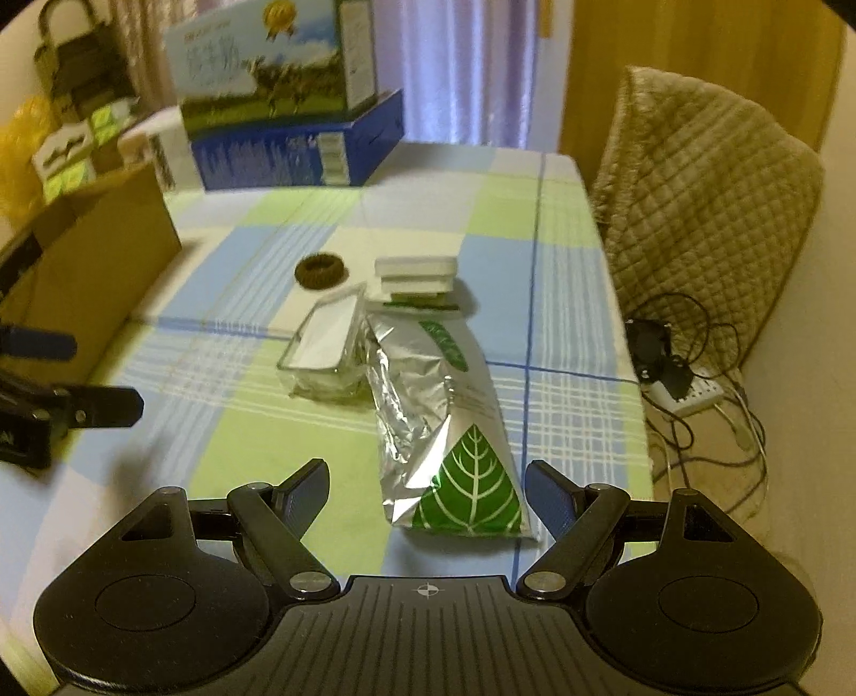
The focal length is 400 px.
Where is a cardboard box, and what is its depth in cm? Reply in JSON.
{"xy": [322, 153], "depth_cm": 45.7}
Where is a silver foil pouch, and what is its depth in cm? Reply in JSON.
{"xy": [447, 464], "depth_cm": 20.9}
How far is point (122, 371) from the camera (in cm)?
30.7
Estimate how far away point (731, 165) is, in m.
0.436
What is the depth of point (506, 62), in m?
1.031
